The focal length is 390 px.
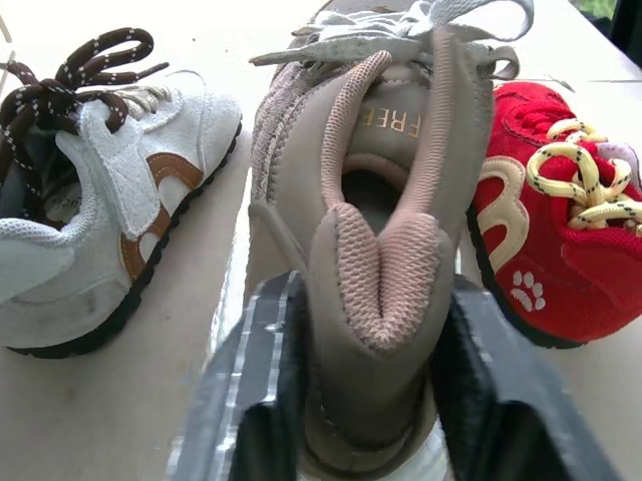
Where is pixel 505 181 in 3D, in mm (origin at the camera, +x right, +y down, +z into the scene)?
(77, -26, 164)

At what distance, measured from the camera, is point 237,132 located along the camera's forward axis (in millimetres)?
220

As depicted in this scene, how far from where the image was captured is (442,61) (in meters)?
0.081

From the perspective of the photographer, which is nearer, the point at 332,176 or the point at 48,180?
the point at 332,176

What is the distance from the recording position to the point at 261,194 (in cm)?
10.9

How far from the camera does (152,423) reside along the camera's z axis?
134mm

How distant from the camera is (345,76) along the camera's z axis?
91 millimetres

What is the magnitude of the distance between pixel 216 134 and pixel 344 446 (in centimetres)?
17.3

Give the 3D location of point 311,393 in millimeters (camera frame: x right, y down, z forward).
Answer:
(-2, 29, 75)

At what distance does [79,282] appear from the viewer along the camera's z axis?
13.5cm

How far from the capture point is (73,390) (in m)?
0.135

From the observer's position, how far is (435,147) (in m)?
0.077

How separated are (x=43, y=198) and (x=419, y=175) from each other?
134 mm

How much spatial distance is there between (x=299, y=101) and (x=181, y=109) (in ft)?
0.352

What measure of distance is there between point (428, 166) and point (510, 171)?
0.104 metres

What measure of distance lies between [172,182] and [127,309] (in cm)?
5.9

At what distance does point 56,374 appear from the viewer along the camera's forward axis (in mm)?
137

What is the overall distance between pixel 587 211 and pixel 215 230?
14.9 centimetres

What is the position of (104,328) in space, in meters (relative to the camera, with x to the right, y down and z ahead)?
(-0.084, 0.033, 0.151)

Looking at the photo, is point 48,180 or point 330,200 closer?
point 330,200

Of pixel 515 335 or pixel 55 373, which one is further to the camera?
pixel 55 373
